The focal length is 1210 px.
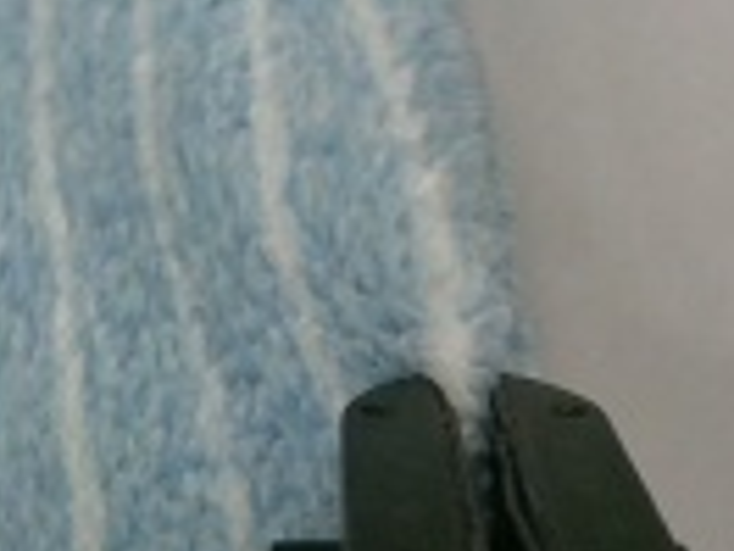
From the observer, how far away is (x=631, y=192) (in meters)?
0.158

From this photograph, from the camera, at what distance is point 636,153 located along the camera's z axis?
0.527ft

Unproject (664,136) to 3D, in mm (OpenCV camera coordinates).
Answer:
(39, -18, 161)

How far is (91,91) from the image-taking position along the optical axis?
16.8 cm

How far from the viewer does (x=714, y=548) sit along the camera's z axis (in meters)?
0.134

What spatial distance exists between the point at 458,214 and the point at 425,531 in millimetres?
63

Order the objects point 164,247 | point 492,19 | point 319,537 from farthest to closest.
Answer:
point 492,19, point 164,247, point 319,537

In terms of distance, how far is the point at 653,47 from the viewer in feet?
0.554

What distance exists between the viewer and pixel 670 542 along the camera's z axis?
7.9 cm

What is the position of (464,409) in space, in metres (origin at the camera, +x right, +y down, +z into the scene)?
(0.010, 0.014, 0.121)

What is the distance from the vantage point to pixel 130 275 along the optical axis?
14.9 centimetres

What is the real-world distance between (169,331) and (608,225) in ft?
0.188

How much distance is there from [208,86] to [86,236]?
27mm

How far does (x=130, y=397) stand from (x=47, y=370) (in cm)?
1.3

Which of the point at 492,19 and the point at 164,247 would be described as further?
the point at 492,19

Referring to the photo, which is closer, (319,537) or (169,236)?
(319,537)

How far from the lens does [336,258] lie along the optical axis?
140 mm

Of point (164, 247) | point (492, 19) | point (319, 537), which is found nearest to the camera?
point (319, 537)

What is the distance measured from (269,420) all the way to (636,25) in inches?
3.17

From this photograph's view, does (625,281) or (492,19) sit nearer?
(625,281)

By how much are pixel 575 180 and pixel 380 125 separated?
27mm

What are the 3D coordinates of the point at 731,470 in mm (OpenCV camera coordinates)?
(42, 23, 138)

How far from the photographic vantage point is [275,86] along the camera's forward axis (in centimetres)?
16.3
